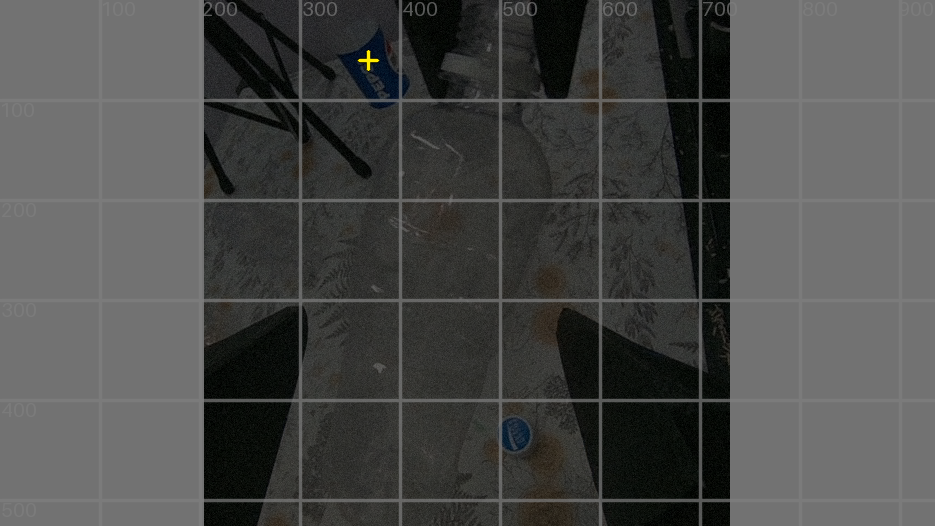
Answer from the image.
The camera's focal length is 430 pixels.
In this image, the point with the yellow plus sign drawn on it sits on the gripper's left.
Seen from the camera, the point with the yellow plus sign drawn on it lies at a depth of 0.452 metres.
